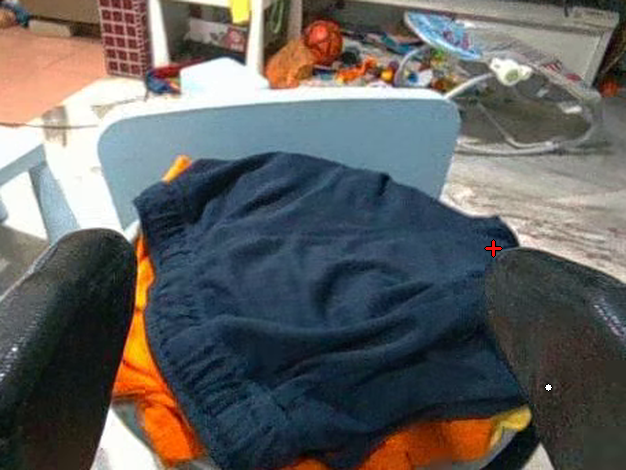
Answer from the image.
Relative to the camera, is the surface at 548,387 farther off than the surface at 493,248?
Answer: No.
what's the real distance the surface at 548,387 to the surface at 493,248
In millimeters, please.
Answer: 381 mm.
